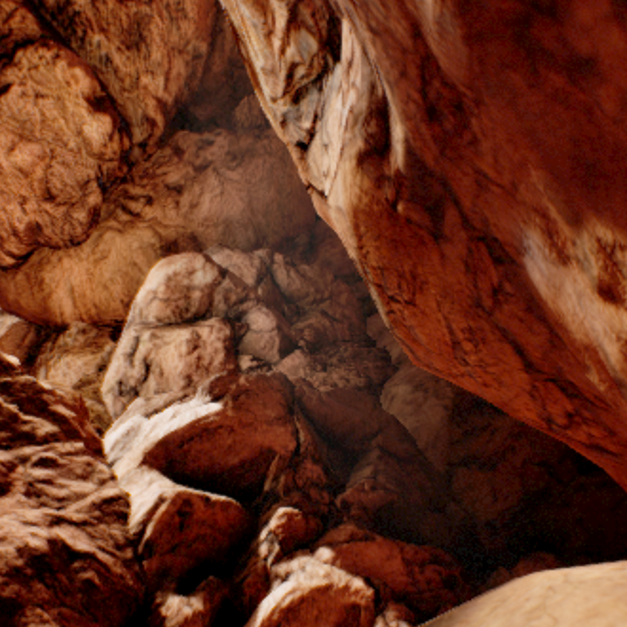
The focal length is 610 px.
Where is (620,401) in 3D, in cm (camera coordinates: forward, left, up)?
(737, -371, -109)

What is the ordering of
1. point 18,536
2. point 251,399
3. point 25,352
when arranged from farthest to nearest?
point 25,352, point 251,399, point 18,536

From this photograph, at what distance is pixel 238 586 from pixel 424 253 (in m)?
11.7

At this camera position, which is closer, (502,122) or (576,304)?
(502,122)

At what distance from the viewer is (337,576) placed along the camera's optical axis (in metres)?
16.7

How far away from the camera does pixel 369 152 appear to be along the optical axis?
33.8 feet

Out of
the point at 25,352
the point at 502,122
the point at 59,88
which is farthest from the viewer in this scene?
the point at 25,352

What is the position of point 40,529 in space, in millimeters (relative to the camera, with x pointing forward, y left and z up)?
(15956, 7376, -5850)

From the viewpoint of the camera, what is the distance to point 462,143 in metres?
7.83

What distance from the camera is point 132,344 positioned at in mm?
31226

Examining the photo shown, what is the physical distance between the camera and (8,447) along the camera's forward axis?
19.6m

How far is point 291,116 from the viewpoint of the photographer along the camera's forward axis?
16264 millimetres

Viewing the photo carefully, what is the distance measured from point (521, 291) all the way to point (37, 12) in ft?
103

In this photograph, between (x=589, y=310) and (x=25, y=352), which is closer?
(x=589, y=310)

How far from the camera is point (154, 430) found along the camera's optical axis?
67.2 ft

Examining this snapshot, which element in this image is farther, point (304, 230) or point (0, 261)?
point (304, 230)

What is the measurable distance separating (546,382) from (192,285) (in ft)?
84.4

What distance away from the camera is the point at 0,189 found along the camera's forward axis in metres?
34.2

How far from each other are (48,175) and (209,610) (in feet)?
88.0

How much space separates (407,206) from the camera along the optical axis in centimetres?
988

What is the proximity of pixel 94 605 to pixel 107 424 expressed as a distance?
17711mm

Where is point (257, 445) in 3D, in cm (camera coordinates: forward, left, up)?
(1984, 187, -441)

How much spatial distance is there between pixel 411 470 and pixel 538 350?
1535 cm
